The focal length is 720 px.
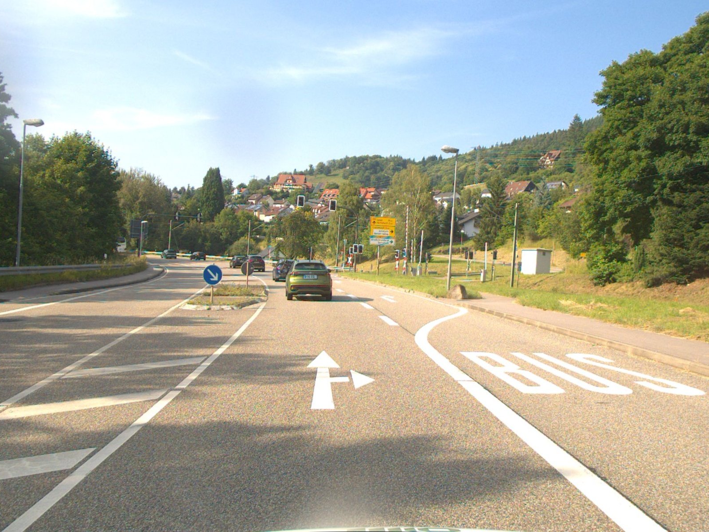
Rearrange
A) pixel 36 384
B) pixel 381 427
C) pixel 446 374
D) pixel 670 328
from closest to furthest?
pixel 381 427 < pixel 36 384 < pixel 446 374 < pixel 670 328

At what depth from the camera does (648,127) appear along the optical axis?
52.0m

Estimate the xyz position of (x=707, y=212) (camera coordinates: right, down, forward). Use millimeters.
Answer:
(23938, -3461, 48075)

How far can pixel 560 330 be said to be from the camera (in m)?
16.4

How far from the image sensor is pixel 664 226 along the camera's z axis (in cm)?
5097

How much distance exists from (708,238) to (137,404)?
46154 millimetres

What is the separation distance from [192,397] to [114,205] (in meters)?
55.2

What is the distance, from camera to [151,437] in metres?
6.47

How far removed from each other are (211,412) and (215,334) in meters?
7.82

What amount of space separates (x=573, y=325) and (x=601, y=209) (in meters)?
42.2

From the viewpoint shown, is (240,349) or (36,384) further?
(240,349)

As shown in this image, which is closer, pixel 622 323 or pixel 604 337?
pixel 604 337

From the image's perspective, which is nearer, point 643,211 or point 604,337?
point 604,337

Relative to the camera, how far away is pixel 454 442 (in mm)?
6307

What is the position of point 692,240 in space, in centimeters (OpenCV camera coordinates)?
(2236, -158, 4696)

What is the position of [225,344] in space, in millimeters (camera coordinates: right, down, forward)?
(-2433, 1402, 13533)

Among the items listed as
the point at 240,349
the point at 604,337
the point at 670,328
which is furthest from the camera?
the point at 670,328

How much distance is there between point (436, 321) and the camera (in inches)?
768

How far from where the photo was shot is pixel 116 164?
61.5m

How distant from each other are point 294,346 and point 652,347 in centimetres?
660

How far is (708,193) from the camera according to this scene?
4774 cm

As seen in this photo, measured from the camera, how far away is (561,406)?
809cm

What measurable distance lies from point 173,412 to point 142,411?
32 centimetres
